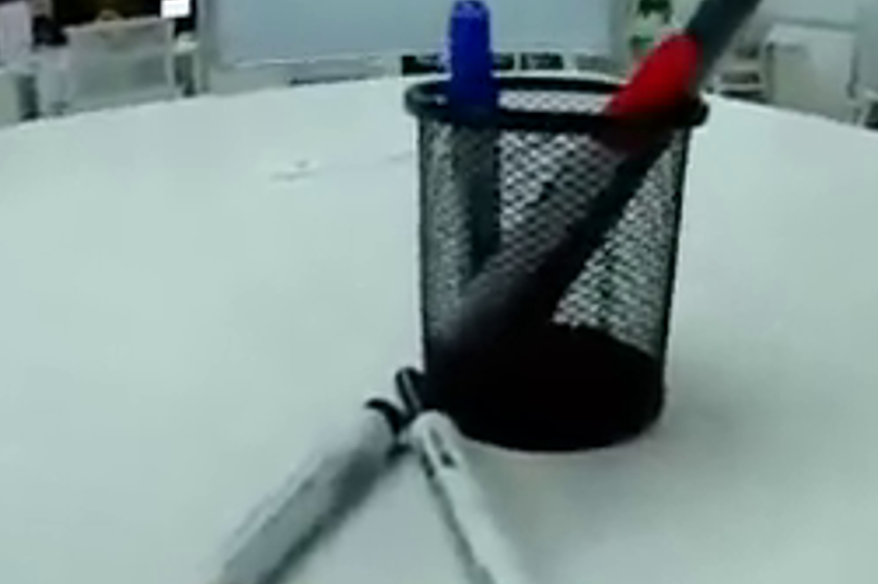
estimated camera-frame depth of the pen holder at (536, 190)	18.1 centimetres
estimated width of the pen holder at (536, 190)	7.1 centimetres
